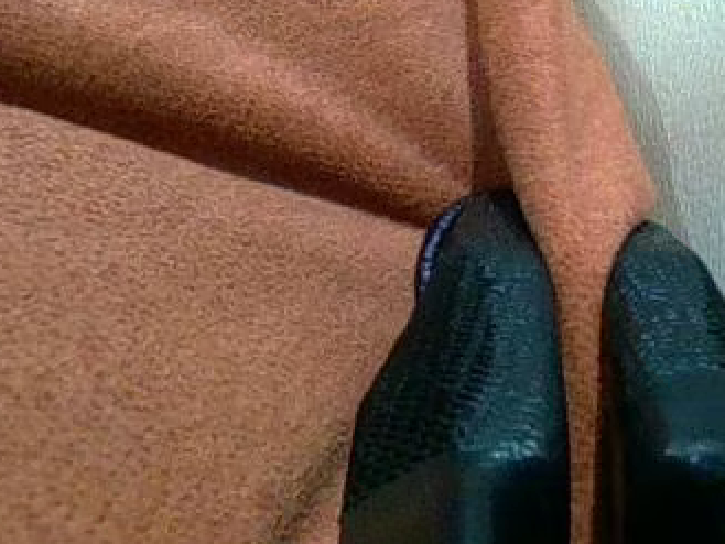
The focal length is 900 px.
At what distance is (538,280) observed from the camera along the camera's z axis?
0.074 meters

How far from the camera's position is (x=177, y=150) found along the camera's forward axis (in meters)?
0.085

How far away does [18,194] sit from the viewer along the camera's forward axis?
74mm

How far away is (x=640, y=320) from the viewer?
69mm

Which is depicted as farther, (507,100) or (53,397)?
(507,100)

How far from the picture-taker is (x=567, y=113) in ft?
0.290

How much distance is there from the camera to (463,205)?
0.089 metres

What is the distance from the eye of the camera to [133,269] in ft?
0.249

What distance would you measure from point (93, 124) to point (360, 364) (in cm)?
3.2

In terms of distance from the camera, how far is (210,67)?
0.084m

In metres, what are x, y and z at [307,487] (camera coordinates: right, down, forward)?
(-0.004, 0.017, 0.074)

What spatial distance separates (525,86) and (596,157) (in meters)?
0.010

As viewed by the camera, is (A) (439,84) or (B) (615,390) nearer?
(B) (615,390)

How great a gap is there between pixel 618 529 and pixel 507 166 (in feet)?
0.128

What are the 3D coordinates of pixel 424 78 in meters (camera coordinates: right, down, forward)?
(0.007, -0.021, 0.095)

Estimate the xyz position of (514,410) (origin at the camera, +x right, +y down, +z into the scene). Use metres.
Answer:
(0.011, 0.010, 0.062)

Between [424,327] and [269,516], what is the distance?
0.060 ft

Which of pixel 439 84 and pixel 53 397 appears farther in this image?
pixel 439 84

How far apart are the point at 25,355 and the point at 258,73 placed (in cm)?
3.4

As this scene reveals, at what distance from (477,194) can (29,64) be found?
0.141 ft

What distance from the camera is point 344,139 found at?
0.091 metres
